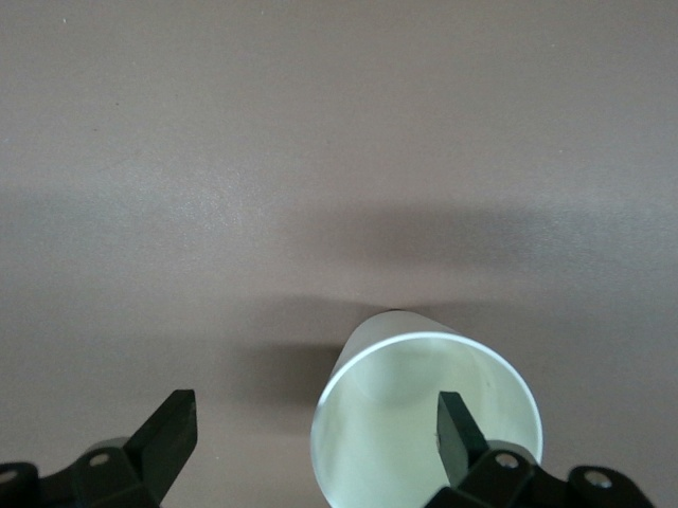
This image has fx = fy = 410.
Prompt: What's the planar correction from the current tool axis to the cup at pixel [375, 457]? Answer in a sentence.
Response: Shift 2.5 centimetres to the right and 2.8 centimetres down.

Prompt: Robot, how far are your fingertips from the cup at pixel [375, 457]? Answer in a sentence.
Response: I'd put it at 4.1 centimetres.

